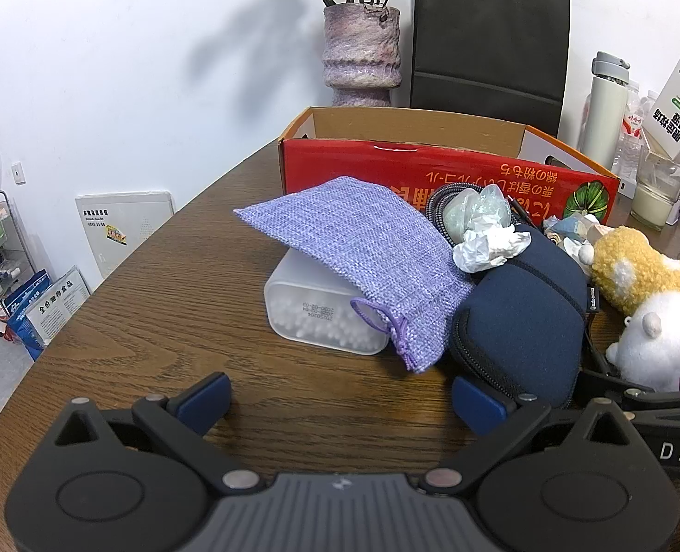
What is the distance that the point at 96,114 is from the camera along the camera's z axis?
27.01 inches

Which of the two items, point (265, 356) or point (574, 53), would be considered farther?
point (574, 53)

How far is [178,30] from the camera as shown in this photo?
21.91 inches

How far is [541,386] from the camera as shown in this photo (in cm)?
12.1

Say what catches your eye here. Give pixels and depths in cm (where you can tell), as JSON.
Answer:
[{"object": "navy zip case", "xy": [523, 317], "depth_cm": 14.3}, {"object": "purple cloth pouch", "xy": [362, 242], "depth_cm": 16.6}, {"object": "white-and-yellow plush toy", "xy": [649, 303]}, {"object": "red cardboard box", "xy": [441, 169], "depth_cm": 25.9}]

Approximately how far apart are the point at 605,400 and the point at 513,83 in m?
0.536

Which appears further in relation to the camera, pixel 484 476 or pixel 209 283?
pixel 209 283

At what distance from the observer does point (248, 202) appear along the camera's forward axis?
12.96 inches

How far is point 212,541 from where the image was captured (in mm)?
39

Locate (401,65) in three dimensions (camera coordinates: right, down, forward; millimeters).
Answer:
(112, -391, 547)

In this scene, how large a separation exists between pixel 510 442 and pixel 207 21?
32.02 inches

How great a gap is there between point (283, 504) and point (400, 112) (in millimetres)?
477

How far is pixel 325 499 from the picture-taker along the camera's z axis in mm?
51

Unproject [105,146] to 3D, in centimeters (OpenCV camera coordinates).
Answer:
(-63.7, -36.2, 73.9)

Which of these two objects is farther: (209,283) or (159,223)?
(159,223)

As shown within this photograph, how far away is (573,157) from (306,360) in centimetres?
37.8

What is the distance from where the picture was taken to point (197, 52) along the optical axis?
585 mm

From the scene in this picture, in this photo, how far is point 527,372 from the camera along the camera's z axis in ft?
0.409
